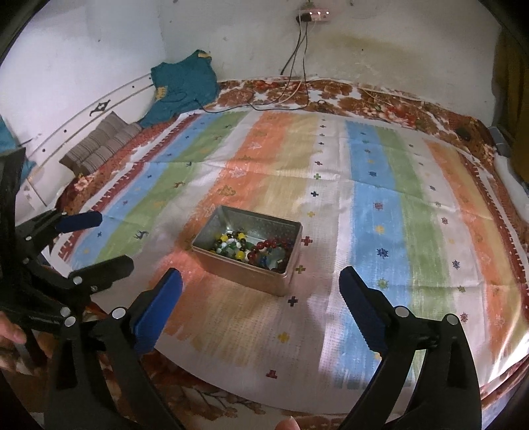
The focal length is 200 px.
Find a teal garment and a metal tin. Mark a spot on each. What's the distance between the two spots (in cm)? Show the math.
Teal garment: at (190, 81), depth ≈ 90.3 cm
Metal tin: at (256, 224), depth ≈ 32.8 cm
Difference in the image plane ≈ 86.4 cm
Depth difference = 90.3 − 32.8 = 57.5 cm
Straight-line distance = √(difference in the image plane² + depth difference²) = √(86.4² + 57.5²) = 103.8 cm
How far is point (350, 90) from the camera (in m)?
0.790
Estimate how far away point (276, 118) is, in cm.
68.4
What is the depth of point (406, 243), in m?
0.316
